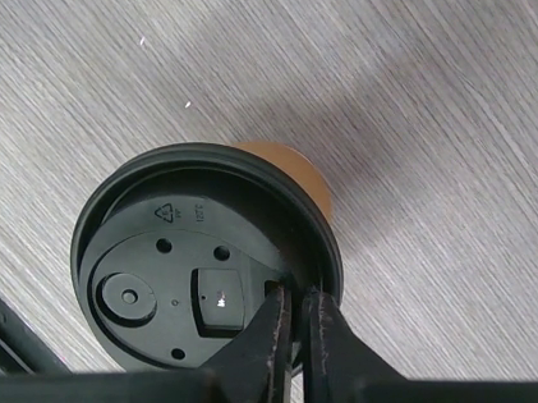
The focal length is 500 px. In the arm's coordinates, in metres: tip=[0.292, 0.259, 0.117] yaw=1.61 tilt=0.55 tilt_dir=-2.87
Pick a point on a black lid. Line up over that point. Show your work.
Black lid: pixel (176, 278)
Where the gripper would land: (336, 211)
Gap right in the picture ≈ -0.038 m
Gap up in the picture ≈ 0.006 m (measured in the arm's xy plane; from this camera angle, the point appears below the landing spot)
Picture right, in the arm's axes = (cos(yaw), sin(yaw)) = (cos(1.61), sin(1.61)) = (-0.039, 0.999)
Picture up, in the arm's axes = (-sin(yaw), cos(yaw)) = (-0.999, -0.039)
Move = gap right × picture right + gap up × picture up = -0.038 × (-0.039, 0.999) + 0.006 × (-0.999, -0.039) = (-0.005, -0.038) m
Goal = tip + move = (0.292, 0.259) + (-0.005, -0.038) = (0.287, 0.221) m
Length of the move = √((-0.005)² + (-0.038)²) = 0.038 m
Lined up before moving (within 0.02 m)? 0.038 ≥ 0.02, so no
